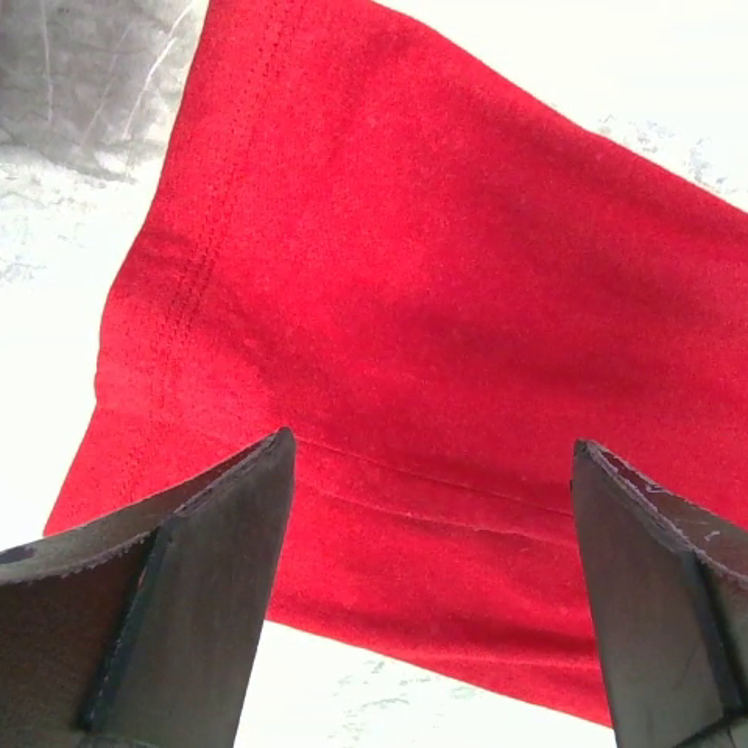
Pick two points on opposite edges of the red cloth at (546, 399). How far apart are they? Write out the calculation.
True size ≈ 22.4 cm
Edges: (450, 673), (633, 154)
Apparent size = sqrt((633 - 450)^2 + (673 - 154)^2) = 550 px
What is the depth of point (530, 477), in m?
0.242
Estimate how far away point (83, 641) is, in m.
0.067
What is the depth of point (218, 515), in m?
0.103
